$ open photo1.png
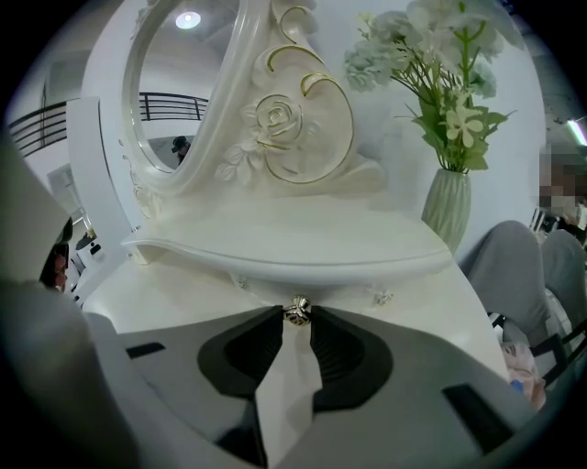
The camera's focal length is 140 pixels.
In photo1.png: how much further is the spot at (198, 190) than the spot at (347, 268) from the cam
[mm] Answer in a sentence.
The offset in depth of the spot at (198, 190) relative to the spot at (347, 268) is 157mm.

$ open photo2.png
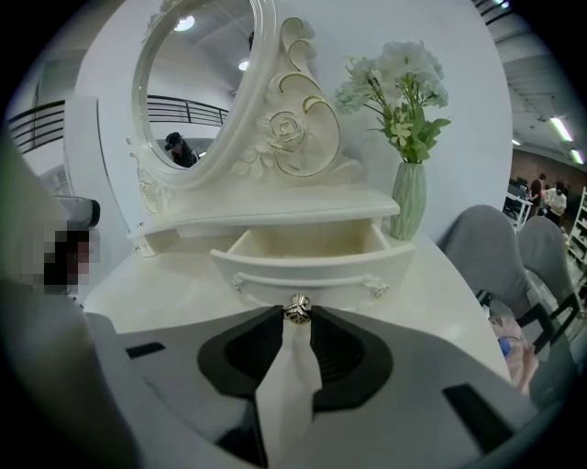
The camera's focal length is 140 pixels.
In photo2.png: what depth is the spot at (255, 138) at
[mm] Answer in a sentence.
The spot at (255, 138) appears at a camera distance of 212mm.

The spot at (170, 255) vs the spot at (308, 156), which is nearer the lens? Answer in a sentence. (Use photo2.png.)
For the spot at (170, 255) versus the spot at (308, 156), closer to the camera is the spot at (308, 156).

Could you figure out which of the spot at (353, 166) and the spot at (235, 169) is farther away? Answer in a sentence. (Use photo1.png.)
Seen from the camera, of the spot at (353, 166) and the spot at (235, 169) the further one is the spot at (235, 169).

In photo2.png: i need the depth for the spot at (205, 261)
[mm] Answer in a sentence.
Seen from the camera, the spot at (205, 261) lies at a depth of 257mm.

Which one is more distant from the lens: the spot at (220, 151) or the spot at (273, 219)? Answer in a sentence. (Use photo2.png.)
From the camera's viewpoint, the farther of the spot at (220, 151) and the spot at (273, 219) is the spot at (220, 151).

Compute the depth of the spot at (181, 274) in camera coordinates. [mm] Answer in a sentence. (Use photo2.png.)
The range from the camera to the spot at (181, 274) is 235mm.

